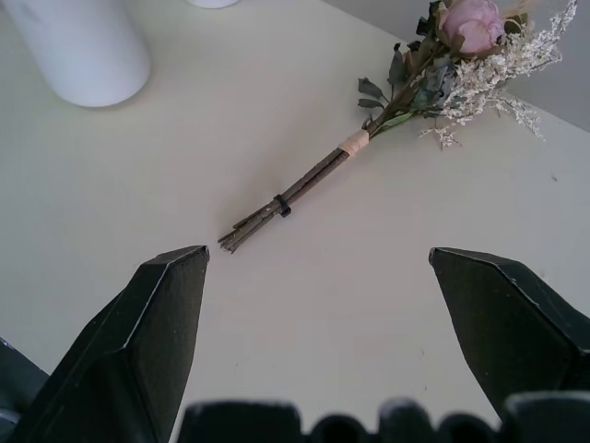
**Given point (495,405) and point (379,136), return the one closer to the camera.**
Point (495,405).

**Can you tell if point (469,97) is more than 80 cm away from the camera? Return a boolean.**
False

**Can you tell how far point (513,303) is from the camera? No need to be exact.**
~7 cm.

